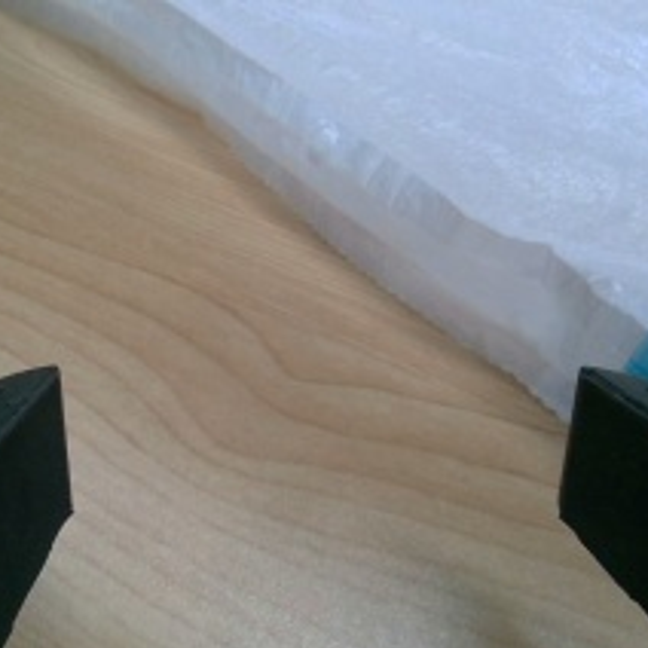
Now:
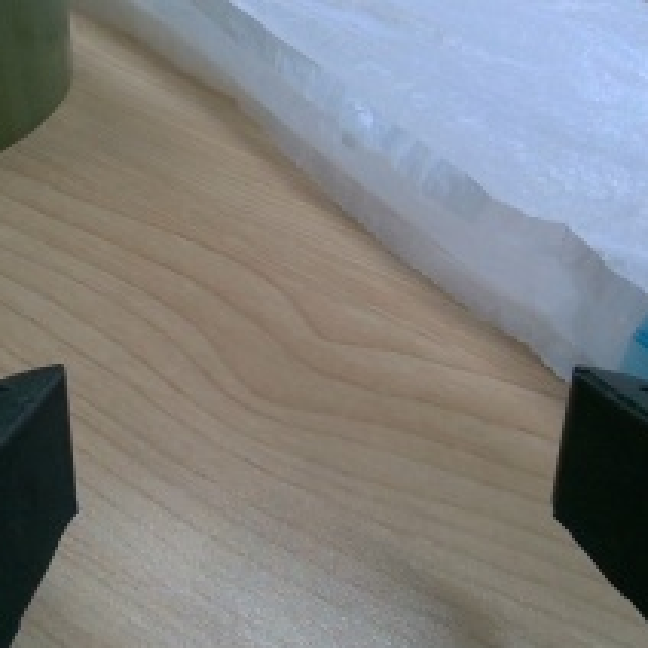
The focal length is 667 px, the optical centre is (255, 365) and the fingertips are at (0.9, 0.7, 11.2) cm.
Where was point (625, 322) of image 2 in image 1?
[616, 352]
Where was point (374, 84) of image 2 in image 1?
[341, 92]
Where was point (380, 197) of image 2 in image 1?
[351, 216]
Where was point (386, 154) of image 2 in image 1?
[354, 171]
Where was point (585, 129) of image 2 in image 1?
[570, 127]
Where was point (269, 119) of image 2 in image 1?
[235, 137]
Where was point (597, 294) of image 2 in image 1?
[585, 321]
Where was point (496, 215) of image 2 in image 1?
[473, 236]
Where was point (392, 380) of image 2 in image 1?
[368, 421]
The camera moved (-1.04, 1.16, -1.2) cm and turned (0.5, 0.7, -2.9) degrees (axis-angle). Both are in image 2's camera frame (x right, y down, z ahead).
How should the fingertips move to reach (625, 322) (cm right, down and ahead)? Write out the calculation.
Match in image 1: (616, 352)
Lens distortion: small
Without the rotation = (616, 352) rotated by (-0.5, -0.7, 2.9) degrees = (606, 376)
Disparity in y = 376 − 322 = 54 px
Pixels from centre = 376 − 365 = 11 px
Depth = (focal length × move down − pixels from centre × move ahead) / disparity = (667 × 1.16 − 11 × (-1.2)) / 54 = (773.72 − (-13.2)) / 54 = 786.92 / 54 = 14.6 cm
Right of the camera = (x − centre x) × depth / focal length = (625 − 255) × 14.6 / 667 = 8.1 cm
Down from the camera = (y − centre y) × depth / focal length = (322 − 365) × 14.6 / 667 = -0.9 cm
Offset = (right, down, depth) − fingertips = (8.1, -0.9, 14.6) − (0.9, 0.7, 11.2) = (7.2, -1.6, 3.4) cm
If I closed now, would that point be between the fingertips? no
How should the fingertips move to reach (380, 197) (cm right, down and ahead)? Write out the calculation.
Match in image 1: (351, 216)
Lens distortion: small
Without the rotation = (351, 216) rotated by (-0.5, -0.7, 2.9) degrees = (350, 227)
Disparity in x = 350 − 380 = -30 px
Pixels from centre = 350 − 255 = 95 px
Depth = (focal length × move right − pixels from centre × move ahead) / disparity = (667 × (-1.04) − 95 × (-1.2)) / (-30) = (-693.68 − (-114)) / (-30) = -579.68 / (-30) = 19.3 cm
Right of the camera = (x − centre x) × depth / focal length = (380 − 255) × 19.3 / 667 = 3.6 cm
Down from the camera = (y − centre y) × depth / focal length = (197 − 365) × 19.3 / 667 = -4.9 cm
Offset = (right, down, depth) − fingertips = (3.6, -4.9, 19.3) − (0.9, 0.7, 11.2) = (2.7, -5.6, 8.1) cm
If I closed now, would that point be between the fingertips? no
